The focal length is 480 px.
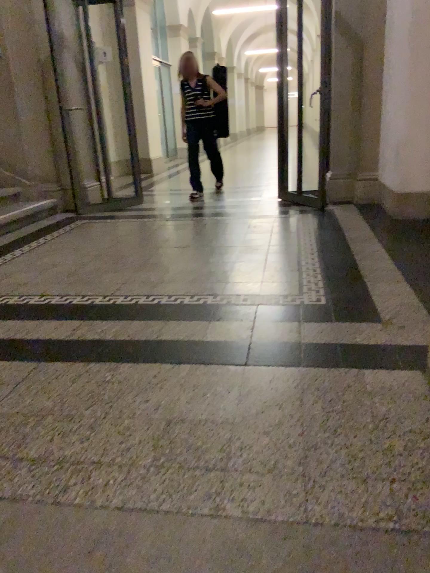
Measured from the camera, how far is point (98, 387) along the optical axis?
5.38 feet

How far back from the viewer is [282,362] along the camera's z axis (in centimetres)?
174

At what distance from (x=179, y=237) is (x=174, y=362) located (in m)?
2.05

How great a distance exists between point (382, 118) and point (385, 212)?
2.53ft

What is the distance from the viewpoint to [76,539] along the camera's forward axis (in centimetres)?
105

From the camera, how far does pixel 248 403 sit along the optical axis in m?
1.50

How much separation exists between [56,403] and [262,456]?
2.34 feet

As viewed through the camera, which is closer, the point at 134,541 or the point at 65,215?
the point at 134,541

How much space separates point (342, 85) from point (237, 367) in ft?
12.1

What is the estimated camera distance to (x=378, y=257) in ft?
9.55

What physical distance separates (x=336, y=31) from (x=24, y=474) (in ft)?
14.5

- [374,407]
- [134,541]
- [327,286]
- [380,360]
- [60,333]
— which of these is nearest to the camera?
[134,541]

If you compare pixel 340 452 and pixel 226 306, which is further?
pixel 226 306

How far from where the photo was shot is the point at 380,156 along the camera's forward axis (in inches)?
163

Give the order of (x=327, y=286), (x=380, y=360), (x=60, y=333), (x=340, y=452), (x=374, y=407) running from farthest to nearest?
(x=327, y=286)
(x=60, y=333)
(x=380, y=360)
(x=374, y=407)
(x=340, y=452)

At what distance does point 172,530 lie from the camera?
1.05m

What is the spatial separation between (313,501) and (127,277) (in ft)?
6.44

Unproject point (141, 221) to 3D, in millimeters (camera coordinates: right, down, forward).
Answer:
(-681, -548, 4457)

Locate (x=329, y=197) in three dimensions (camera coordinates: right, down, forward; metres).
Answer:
(1.15, -0.83, 4.77)

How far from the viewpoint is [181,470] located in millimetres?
1229

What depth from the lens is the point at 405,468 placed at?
1.18 m

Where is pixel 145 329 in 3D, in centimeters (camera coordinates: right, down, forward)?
(-30, 21, 210)
